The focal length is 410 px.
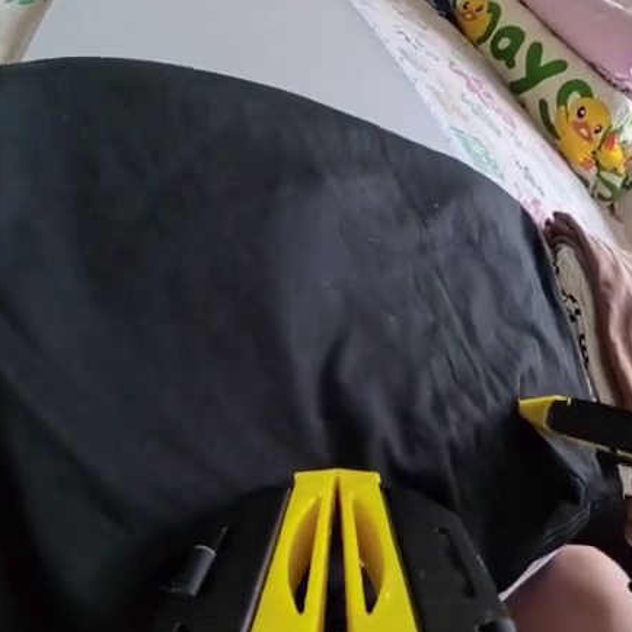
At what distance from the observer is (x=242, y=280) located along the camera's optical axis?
0.244m

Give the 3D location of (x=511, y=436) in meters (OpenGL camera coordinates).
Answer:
(0.172, -0.095, -0.321)

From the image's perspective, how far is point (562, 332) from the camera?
521 mm

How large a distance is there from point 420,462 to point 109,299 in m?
0.206

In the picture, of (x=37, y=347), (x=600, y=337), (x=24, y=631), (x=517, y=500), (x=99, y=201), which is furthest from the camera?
(x=600, y=337)

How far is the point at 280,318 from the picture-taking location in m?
0.245

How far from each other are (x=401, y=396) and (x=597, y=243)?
64.5 centimetres

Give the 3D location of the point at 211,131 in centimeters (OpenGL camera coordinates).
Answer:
(-7.5, 14.0, -29.7)

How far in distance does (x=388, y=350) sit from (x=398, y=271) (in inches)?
3.28

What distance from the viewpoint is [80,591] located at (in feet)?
0.402

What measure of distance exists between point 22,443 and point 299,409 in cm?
13.9

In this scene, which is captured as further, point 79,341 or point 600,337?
point 600,337

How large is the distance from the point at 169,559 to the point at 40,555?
56 millimetres

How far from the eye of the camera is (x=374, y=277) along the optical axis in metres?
0.315

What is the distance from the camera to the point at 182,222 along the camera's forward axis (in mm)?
243

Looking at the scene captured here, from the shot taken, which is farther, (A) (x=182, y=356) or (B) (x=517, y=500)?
(B) (x=517, y=500)

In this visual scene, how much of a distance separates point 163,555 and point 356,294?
20.8cm

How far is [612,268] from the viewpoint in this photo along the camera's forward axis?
644 mm

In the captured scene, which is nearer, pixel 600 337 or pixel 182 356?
pixel 182 356

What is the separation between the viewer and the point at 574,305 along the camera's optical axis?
64.6 centimetres

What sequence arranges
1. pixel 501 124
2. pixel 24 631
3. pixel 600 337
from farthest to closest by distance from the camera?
pixel 501 124 → pixel 600 337 → pixel 24 631

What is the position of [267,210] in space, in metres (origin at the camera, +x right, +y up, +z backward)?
(-0.033, 0.073, -0.285)

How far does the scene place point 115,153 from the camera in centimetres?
24.3
